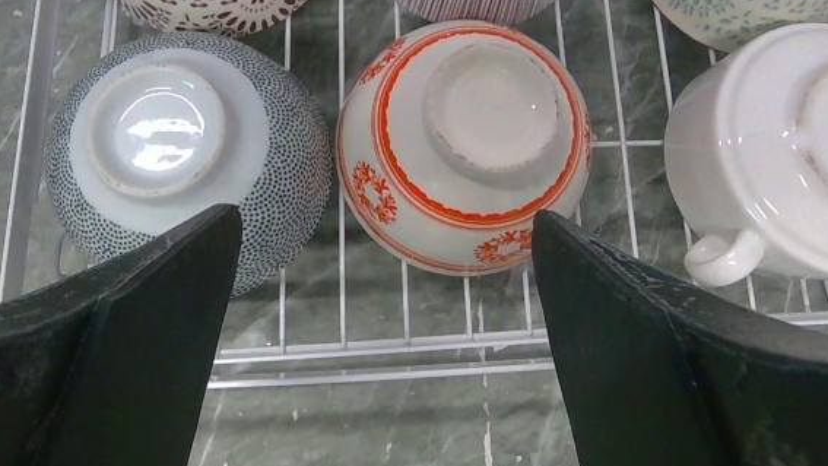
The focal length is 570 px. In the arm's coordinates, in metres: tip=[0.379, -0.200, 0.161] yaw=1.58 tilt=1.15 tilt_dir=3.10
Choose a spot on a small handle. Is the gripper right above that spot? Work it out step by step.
Small handle: at (725, 260)
Going straight down, the gripper lands at: (367, 270)
Offset right in the picture ≈ 0.138 m
Offset up in the picture ≈ -0.001 m
Picture right, in the arm's axes = (cos(yaw), sin(yaw)) = (cos(1.58), sin(1.58)) = (-0.009, 1.000)
Picture up, in the arm's axes = (-sin(yaw), cos(yaw)) = (-1.000, -0.009)
Move = offset right × picture right + offset up × picture up = 0.138 × (-0.009, 1.000) + (-0.001) × (-1.000, -0.009) = (0.000, 0.138) m
New position = tip + move = (0.379, -0.200) + (0.000, 0.138) = (0.379, -0.062) m
Distance to move = √(0.000² + 0.138²) = 0.138 m
Lined up (within 0.02 m)? 0.138 ≥ 0.02, so no
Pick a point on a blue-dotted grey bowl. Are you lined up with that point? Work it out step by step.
Blue-dotted grey bowl: at (187, 149)
Going straight down, the gripper lands at: (367, 270)
Offset right in the picture ≈ -0.067 m
Offset up in the picture ≈ 0.031 m
Picture right, in the arm's axes = (cos(yaw), sin(yaw)) = (cos(1.58), sin(1.58)) = (-0.009, 1.000)
Picture up, in the arm's axes = (-sin(yaw), cos(yaw)) = (-1.000, -0.009)
Move = offset right × picture right + offset up × picture up = -0.067 × (-0.009, 1.000) + 0.031 × (-1.000, -0.009) = (-0.030, -0.067) m
New position = tip + move = (0.379, -0.200) + (-0.030, -0.067) = (0.349, -0.267) m
Distance to move = √((-0.030)² + (-0.067)²) = 0.073 m
Lined up (within 0.02 m)? 0.073 ≥ 0.02, so no
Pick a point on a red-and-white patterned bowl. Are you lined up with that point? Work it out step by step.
Red-and-white patterned bowl: at (465, 142)
Going straight down, the gripper lands at: (367, 270)
Offset right in the picture ≈ 0.027 m
Offset up in the picture ≈ 0.036 m
Picture right, in the arm's axes = (cos(yaw), sin(yaw)) = (cos(1.58), sin(1.58)) = (-0.009, 1.000)
Picture up, in the arm's axes = (-sin(yaw), cos(yaw)) = (-1.000, -0.009)
Move = offset right × picture right + offset up × picture up = 0.027 × (-0.009, 1.000) + 0.036 × (-1.000, -0.009) = (-0.036, 0.027) m
New position = tip + move = (0.379, -0.200) + (-0.036, 0.027) = (0.343, -0.173) m
Distance to move = √((-0.036)² + 0.027²) = 0.045 m
Lined up (within 0.02 m)? 0.045 ≥ 0.02, so no
